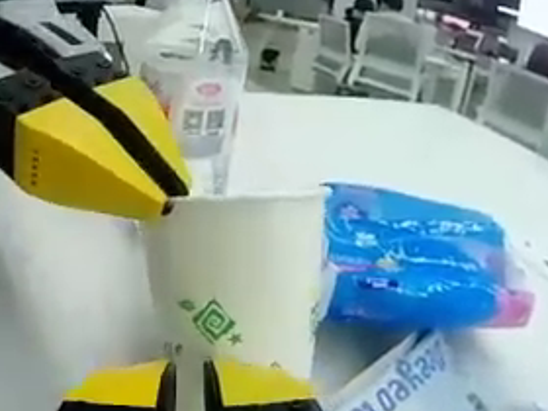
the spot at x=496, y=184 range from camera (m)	0.53
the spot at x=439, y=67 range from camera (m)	3.09
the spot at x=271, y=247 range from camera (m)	0.12
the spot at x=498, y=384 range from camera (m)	0.20
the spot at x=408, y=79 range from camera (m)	2.54
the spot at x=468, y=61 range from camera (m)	3.03
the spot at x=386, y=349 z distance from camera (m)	0.22
